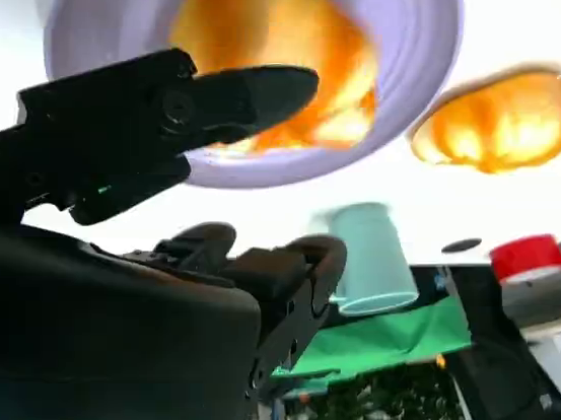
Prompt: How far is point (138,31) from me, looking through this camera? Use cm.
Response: It's roughly 18.1 cm from the lens.

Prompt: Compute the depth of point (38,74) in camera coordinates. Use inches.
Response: Around 7.7 in.

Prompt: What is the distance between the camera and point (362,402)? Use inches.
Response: About 166.9 in.

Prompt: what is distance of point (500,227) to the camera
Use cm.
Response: Roughly 53.6 cm.

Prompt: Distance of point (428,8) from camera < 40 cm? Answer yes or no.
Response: Yes

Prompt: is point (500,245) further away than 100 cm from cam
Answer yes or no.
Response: No

